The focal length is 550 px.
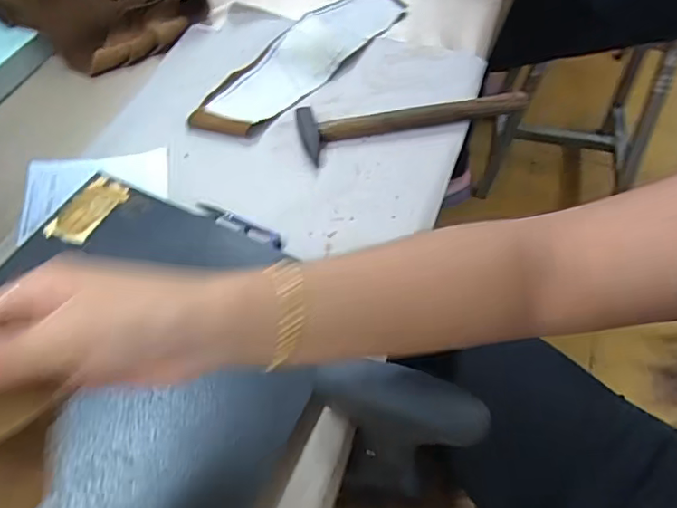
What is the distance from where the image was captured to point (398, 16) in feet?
2.338

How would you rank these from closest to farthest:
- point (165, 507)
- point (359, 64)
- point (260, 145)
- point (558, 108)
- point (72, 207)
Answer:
point (165, 507) < point (72, 207) < point (260, 145) < point (359, 64) < point (558, 108)

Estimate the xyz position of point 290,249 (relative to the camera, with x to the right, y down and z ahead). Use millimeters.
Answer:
(-47, -5, 515)

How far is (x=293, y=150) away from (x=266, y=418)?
289 millimetres

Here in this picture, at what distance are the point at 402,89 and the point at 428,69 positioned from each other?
0.042m

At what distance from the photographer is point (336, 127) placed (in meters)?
0.590

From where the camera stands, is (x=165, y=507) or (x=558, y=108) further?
(x=558, y=108)

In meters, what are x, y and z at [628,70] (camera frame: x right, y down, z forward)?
(0.718, -0.462, 1.406)

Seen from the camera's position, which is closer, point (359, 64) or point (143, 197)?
point (143, 197)

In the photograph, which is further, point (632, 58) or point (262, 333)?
point (632, 58)

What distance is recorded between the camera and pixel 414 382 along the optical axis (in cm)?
39.5

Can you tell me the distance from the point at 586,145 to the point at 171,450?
1403 mm

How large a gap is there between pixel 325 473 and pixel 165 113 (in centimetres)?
43.8

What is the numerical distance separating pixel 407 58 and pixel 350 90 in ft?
0.289

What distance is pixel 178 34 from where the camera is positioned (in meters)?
0.674

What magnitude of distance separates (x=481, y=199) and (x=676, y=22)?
0.582m

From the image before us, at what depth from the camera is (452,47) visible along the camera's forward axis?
0.688 m

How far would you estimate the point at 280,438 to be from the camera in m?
0.407

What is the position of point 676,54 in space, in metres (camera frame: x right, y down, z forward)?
(0.650, -0.389, 1.097)

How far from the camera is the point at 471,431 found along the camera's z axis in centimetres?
39.4

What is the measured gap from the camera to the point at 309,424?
0.414 metres

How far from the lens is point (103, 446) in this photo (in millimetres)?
394

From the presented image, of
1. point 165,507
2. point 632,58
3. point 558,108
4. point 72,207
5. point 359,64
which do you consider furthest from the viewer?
point 558,108
